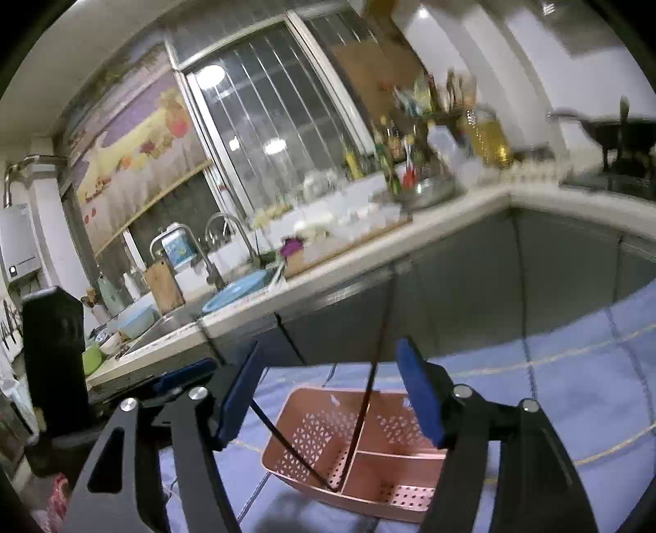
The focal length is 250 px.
<question>Please tell me the depth of point 217,168 as seen from the camera. Reply in plain English.</question>
<answer>Approximately 1.081m.</answer>
<question>Which is nearer to the camera, would you say: point 328,290 or point 345,382? Reply in plain English.</question>
<answer>Point 345,382 is closest.</answer>
<question>distance from camera to point 180,222? Reply in plain English.</question>
<answer>1.150m, roughly.</answer>
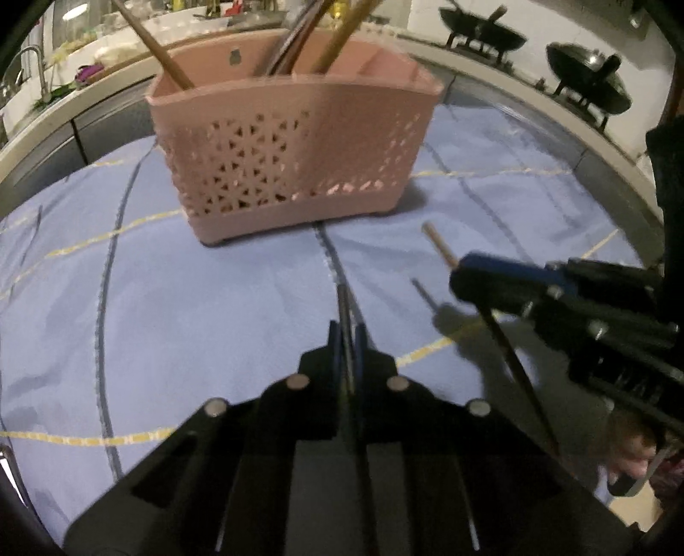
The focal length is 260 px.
<question>Please tell me the depth of point 542,110 as seen from the camera. Reply in plain English.</question>
<answer>Approximately 0.392m.</answer>
<question>Which is nearer to the camera, would you say: point 345,159 or point 484,242? Reply in plain English.</question>
<answer>Point 345,159 is closest.</answer>
<question>distance from camera to point 406,98? Reply in plain English.</question>
<answer>0.120m, roughly.</answer>
